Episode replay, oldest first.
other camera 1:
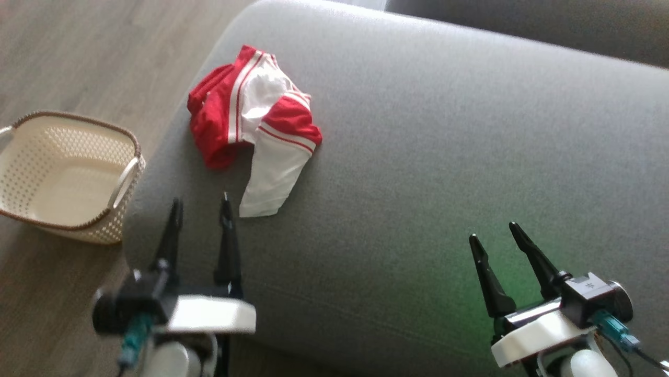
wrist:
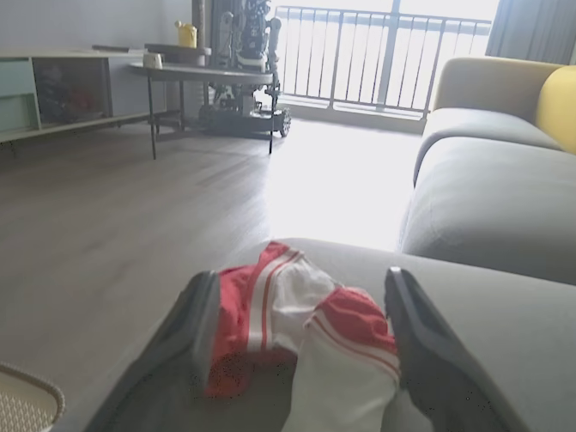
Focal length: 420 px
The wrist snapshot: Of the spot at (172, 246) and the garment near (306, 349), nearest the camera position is the garment near (306, 349).
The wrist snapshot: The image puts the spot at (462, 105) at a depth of 9 feet.
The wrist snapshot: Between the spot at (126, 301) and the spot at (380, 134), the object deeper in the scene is the spot at (380, 134).
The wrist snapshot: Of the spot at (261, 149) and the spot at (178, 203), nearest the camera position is the spot at (178, 203).
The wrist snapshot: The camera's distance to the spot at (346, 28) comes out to 12 feet.
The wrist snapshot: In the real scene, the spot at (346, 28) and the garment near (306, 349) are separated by 13 feet, point to point.
